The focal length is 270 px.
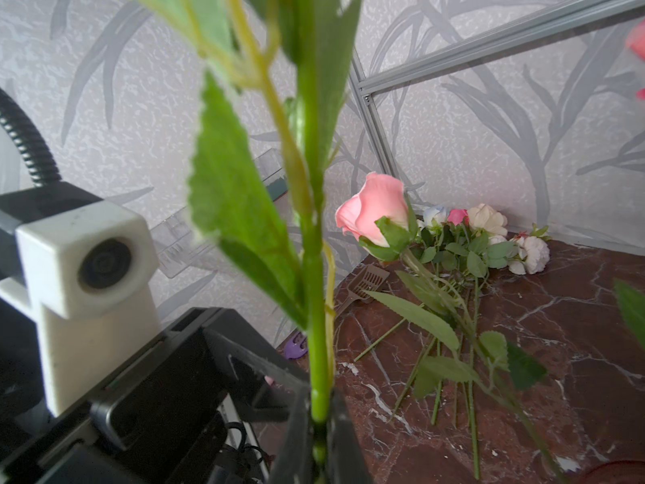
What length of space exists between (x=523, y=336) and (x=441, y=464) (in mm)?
242

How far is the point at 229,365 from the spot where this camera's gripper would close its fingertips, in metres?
0.07

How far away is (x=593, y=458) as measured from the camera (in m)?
0.34

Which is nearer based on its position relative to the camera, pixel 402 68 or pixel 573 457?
pixel 573 457

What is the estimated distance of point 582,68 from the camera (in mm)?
438

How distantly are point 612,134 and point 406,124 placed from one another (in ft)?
1.32

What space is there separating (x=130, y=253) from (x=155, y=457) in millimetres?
89

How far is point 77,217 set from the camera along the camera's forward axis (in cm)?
9.2

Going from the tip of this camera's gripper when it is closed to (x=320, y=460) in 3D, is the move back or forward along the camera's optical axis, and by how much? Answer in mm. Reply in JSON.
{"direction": "back", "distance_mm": 21}

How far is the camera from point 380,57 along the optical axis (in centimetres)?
67.6

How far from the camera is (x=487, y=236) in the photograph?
59.8cm

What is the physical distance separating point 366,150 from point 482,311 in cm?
52.3

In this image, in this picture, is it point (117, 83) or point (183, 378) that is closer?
point (183, 378)

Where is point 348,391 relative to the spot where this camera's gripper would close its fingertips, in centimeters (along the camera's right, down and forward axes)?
(5.6, 23.3, 45.9)

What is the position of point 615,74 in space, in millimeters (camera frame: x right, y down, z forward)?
(432, -231, 416)

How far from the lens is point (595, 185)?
51.8 cm

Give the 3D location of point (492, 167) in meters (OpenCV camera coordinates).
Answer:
(0.394, -0.162, 0.646)

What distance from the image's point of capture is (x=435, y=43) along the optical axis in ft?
1.86

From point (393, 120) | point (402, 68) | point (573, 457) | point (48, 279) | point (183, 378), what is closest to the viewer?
point (48, 279)

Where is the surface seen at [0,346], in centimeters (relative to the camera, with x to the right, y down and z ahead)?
(-16.2, 4.9, 13.1)

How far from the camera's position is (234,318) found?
6.07 inches

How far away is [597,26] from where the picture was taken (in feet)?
1.31

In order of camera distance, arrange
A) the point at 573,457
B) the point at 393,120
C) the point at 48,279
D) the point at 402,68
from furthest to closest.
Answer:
the point at 393,120 > the point at 402,68 > the point at 573,457 > the point at 48,279

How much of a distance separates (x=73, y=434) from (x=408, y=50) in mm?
754

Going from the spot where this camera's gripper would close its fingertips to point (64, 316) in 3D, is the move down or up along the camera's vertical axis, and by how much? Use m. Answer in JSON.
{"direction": "up", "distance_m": 0.027}

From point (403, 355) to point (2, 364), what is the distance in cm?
55.7
